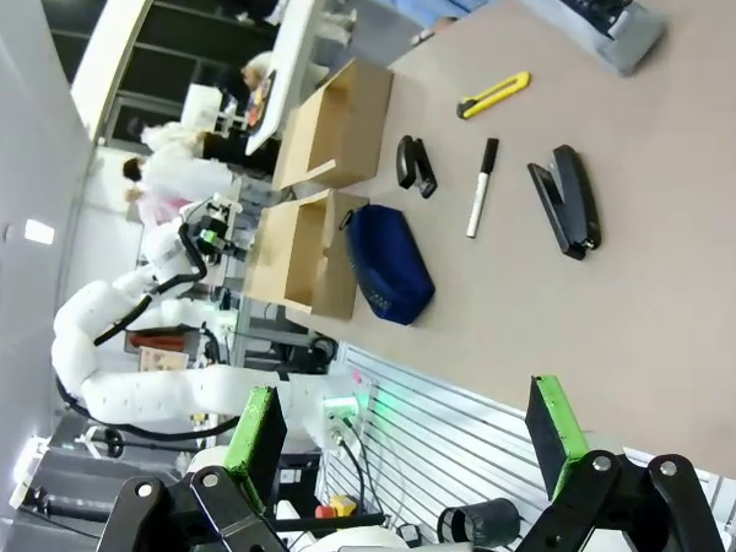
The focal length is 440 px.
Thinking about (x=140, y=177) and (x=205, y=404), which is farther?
(x=140, y=177)

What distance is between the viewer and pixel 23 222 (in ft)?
10.059

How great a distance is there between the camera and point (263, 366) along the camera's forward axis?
257.6 centimetres

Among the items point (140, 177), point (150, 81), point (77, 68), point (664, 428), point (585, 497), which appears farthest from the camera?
point (150, 81)

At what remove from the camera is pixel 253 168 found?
15.115 ft

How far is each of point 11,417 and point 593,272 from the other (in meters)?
4.462

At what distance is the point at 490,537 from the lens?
0.548m

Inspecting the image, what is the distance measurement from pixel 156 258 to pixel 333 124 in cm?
54.9

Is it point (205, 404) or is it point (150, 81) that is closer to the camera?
point (205, 404)

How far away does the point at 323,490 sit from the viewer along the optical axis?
1.166 metres

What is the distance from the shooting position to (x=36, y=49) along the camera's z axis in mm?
2324

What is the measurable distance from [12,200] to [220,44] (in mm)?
4375

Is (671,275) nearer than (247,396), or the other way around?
(671,275)

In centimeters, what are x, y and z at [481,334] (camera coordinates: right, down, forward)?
(14.0, 7.2, 53.8)

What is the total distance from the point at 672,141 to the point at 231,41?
706.9 cm

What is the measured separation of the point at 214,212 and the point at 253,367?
158.4 cm

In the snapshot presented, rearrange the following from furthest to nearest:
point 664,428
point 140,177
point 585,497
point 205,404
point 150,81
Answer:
point 150,81, point 140,177, point 205,404, point 664,428, point 585,497

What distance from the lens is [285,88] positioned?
6.091ft

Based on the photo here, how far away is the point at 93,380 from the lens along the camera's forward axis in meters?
0.815

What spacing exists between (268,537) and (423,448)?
0.799 metres

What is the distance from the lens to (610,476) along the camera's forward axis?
86 mm

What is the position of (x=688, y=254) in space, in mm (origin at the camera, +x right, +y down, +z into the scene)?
(272, -19, 312)

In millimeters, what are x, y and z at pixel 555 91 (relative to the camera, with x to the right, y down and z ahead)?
(225, -224, 479)
